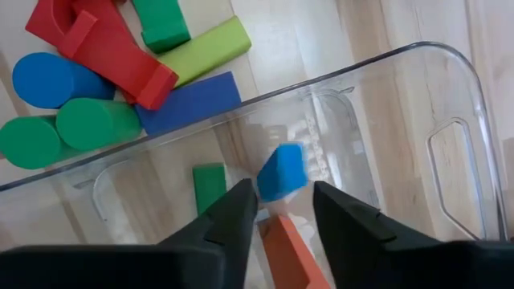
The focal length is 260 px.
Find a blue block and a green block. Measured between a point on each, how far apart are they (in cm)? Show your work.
Blue block: pixel (206, 99), depth ≈ 19.5 cm
Green block: pixel (223, 42), depth ≈ 19.1 cm
Difference in the image plane ≈ 4.3 cm
Depth difference = 19.5 - 19.1 = 0.4 cm
Straight-line distance = sqrt(difference in the image plane^2 + depth difference^2) = sqrt(4.3^2 + 0.4^2) = 4.3 cm
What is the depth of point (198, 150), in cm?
21.3
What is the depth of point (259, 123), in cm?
21.6
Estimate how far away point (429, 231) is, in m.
0.257
